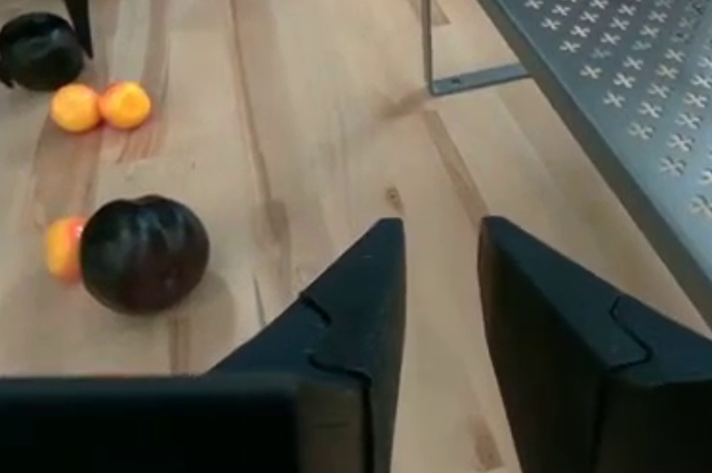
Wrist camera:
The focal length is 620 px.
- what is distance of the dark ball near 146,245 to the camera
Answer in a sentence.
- The image puts the dark ball near 146,245 at a depth of 28 centimeters.
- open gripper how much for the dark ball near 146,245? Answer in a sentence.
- The breadth of the dark ball near 146,245 is about 6 centimeters.
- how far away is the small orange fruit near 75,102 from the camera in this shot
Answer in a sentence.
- The small orange fruit near 75,102 lies at roughly 42 centimeters from the camera.
